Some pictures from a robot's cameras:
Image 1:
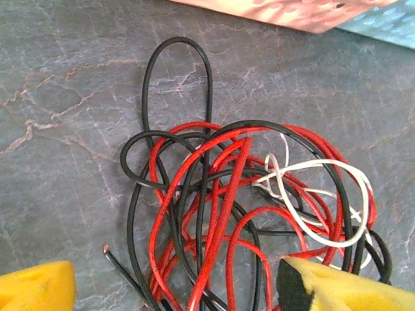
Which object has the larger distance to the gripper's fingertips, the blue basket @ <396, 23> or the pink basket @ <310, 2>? the blue basket
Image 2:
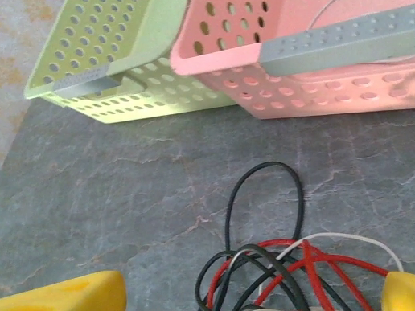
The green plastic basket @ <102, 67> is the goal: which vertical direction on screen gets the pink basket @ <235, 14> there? down
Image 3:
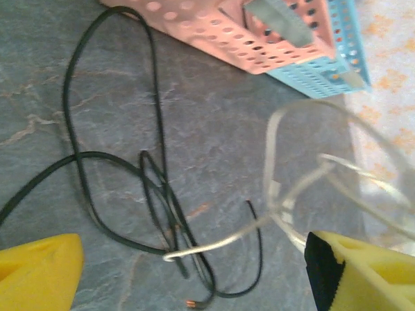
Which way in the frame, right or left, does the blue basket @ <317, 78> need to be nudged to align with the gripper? left
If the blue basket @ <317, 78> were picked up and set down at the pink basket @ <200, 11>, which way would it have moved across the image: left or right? left
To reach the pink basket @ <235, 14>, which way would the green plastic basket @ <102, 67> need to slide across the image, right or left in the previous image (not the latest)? right
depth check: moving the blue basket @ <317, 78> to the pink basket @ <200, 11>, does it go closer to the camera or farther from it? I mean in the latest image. closer
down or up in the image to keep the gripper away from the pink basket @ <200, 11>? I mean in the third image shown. down
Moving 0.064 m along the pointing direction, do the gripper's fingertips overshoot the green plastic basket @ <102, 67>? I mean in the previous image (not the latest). no
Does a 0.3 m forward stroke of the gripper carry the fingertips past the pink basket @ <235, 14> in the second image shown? yes
